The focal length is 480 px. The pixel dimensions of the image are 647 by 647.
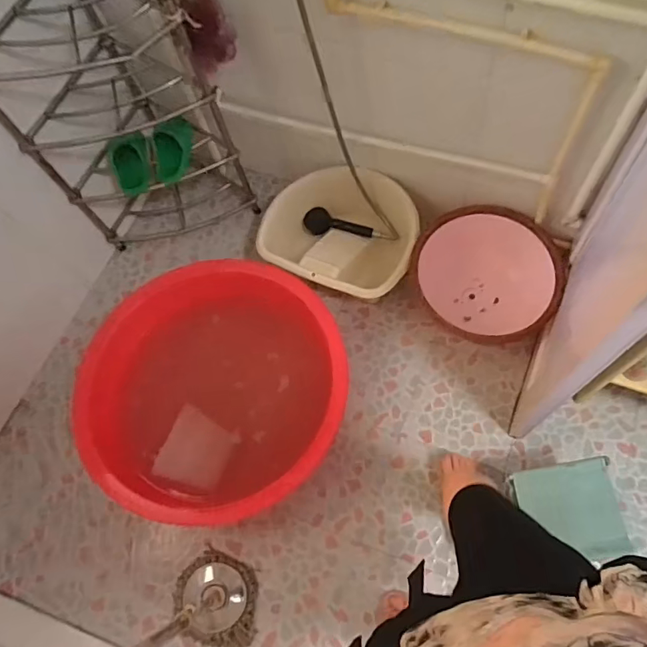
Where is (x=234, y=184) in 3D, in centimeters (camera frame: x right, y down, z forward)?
(-28.4, -45.4, 168.3)

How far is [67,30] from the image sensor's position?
1.32 metres

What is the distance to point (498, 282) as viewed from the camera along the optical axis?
4.491 ft

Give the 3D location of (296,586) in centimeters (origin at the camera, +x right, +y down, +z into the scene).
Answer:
(-6.3, 64.3, 113.7)

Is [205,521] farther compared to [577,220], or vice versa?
[577,220]

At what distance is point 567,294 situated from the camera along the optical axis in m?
1.18

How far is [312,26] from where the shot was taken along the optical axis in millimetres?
1121

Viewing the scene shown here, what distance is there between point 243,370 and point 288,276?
325 mm

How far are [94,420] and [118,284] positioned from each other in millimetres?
515

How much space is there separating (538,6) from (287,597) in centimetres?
135.3

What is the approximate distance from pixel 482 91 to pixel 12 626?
66.57 inches

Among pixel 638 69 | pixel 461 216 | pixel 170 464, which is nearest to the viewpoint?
pixel 638 69

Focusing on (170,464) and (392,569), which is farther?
(170,464)

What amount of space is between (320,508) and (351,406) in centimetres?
28.2

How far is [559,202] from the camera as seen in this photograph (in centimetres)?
122.9

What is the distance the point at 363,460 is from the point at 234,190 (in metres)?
1.00

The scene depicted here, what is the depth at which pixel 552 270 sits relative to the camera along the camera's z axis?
1268 millimetres

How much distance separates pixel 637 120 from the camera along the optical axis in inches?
37.02

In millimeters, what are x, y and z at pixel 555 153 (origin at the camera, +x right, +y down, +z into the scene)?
(556, -401, 1130)

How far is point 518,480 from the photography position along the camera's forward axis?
1.01m

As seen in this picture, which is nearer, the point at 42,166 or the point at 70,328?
the point at 42,166

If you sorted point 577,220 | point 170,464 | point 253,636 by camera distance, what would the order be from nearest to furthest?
point 253,636 < point 577,220 < point 170,464

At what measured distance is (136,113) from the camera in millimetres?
1542
